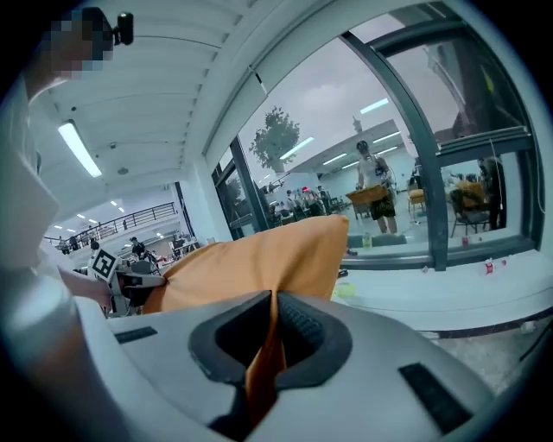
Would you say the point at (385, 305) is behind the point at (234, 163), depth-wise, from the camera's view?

No.

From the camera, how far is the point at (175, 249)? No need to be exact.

2.7 m.

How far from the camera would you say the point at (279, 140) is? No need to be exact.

1.2 m.

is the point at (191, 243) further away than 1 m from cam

Yes.

